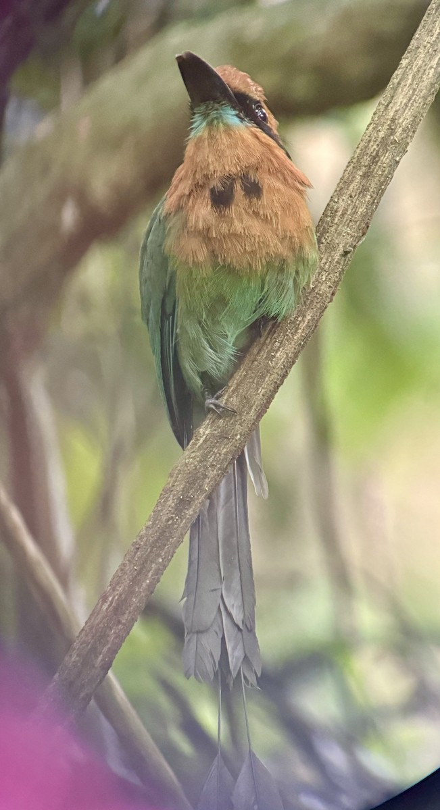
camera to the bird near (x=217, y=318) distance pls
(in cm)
In camera coordinates, the bird near (x=217, y=318) has a depth of 33.2 cm.
